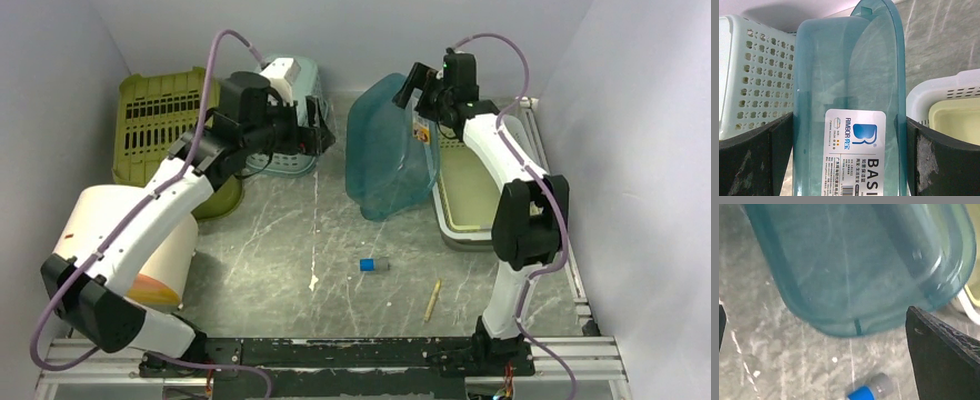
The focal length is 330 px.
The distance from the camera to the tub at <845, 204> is 52.7 cm.
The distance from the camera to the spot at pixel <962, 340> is 10.8 cm.
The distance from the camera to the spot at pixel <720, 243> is 43.4 cm.
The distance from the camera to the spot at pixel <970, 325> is 60.4 cm.
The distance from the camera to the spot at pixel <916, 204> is 34.9 cm.
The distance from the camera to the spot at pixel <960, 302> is 46.9 cm.
